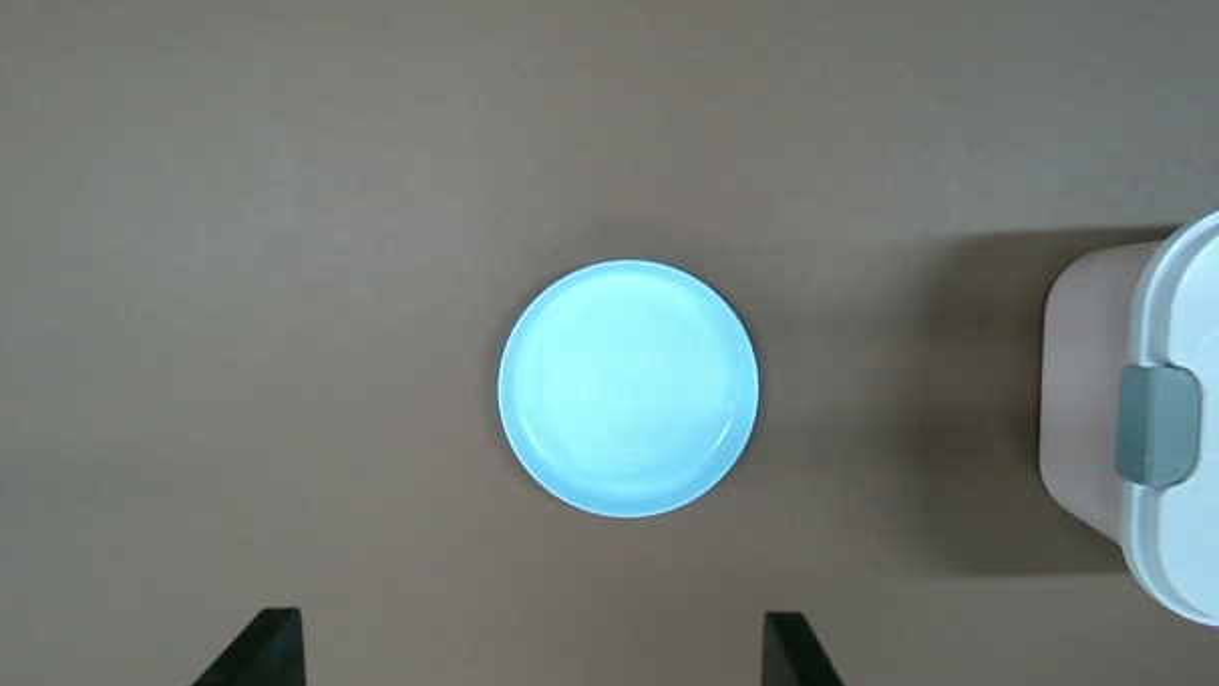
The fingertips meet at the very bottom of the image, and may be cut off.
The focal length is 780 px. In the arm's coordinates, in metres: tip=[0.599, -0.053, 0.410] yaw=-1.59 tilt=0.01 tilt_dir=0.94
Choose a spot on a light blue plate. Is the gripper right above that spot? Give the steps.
Light blue plate: at (626, 389)
Going straight down, the gripper lands at: (573, 400)
Error right in the image ~ 0.039 m
Error up in the image ~ 0.008 m
Image right, in the arm's axes = (cos(yaw), sin(yaw)) = (cos(-1.59), sin(-1.59)) = (-0.019, -1.000)
Image up, in the arm's axes = (-sin(yaw), cos(yaw)) = (1.000, -0.019)
Move = error right * image right + error up * image up = 0.039 * (-0.019, -1.000) + 0.008 * (1.000, -0.019) = (0.007, -0.039) m
New position = tip + move = (0.599, -0.053) + (0.007, -0.039) = (0.606, -0.092) m
Distance to move = sqrt(0.007**2 + (-0.039)**2) = 0.040 m
Lined up (within 0.02 m)? 0.040 >= 0.02, so no
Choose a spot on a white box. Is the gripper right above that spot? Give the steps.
White box: at (1181, 324)
Going straight down, the gripper lands at: (573, 400)
Error right in the image ~ 0.327 m
Error up in the image ~ 0.055 m
Image right, in the arm's axes = (cos(yaw), sin(yaw)) = (cos(-1.59), sin(-1.59)) = (-0.019, -1.000)
Image up, in the arm's axes = (-sin(yaw), cos(yaw)) = (1.000, -0.019)
Move = error right * image right + error up * image up = 0.327 * (-0.019, -1.000) + 0.055 * (1.000, -0.019) = (0.049, -0.328) m
New position = tip + move = (0.599, -0.053) + (0.049, -0.328) = (0.648, -0.381) m
Distance to move = sqrt(0.049**2 + (-0.328)**2) = 0.332 m
Lined up (within 0.02 m)? 0.332 >= 0.02, so no
